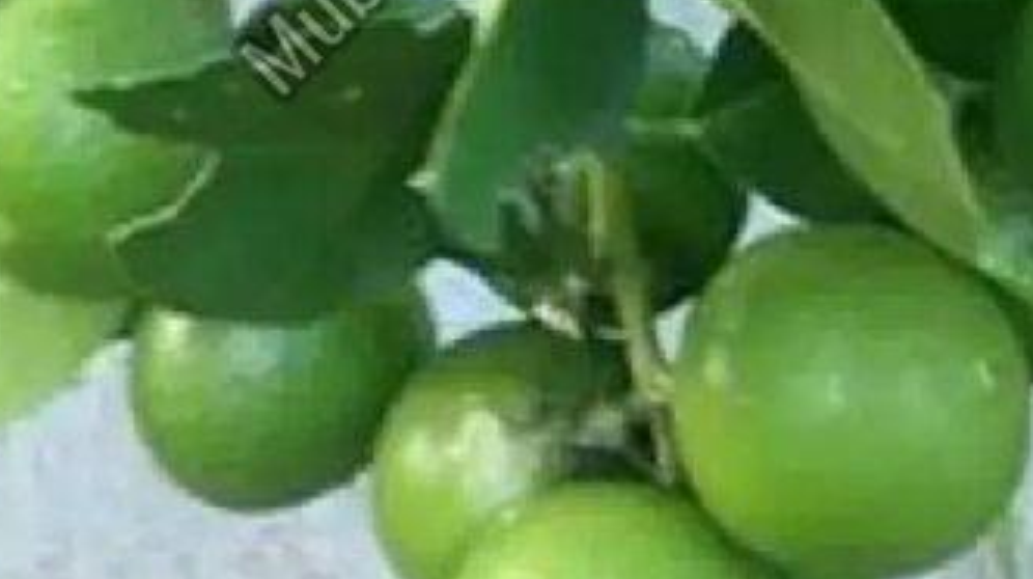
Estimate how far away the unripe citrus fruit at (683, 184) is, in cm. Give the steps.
Edges: (653, 26), (715, 272)
Actual size ≈ 3.4 cm
Apparent size = √((715 - 653)² + (272 - 26)²) = 254 px
Focal length ≈ 4150 px
Distance from the camera = focal length · actual size / apparent size = 4150 · 3.4 / 254 = 55.6 cm
